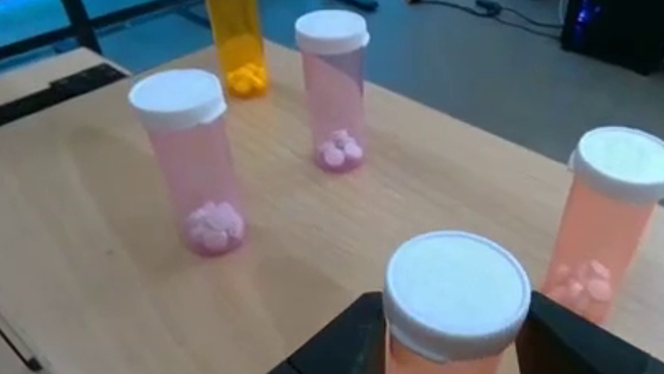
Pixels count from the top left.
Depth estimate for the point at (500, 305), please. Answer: It's about 8.9 cm away.
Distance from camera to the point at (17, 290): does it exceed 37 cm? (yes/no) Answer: no
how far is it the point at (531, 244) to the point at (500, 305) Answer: Just about 11.1 cm.
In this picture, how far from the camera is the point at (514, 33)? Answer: Looks like 269.2 cm.
